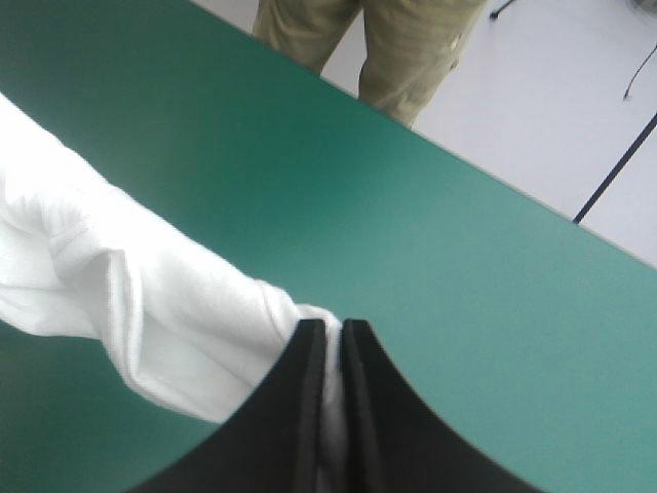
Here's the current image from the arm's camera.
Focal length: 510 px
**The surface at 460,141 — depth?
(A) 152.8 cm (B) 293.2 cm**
(A)

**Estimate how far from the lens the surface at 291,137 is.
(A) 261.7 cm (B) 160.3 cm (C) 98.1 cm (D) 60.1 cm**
(D)

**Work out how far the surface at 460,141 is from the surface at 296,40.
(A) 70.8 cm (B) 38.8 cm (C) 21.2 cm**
(A)

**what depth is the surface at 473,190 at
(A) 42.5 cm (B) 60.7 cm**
(B)

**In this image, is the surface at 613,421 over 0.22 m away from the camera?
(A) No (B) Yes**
(B)

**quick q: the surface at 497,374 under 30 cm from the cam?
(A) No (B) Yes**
(A)

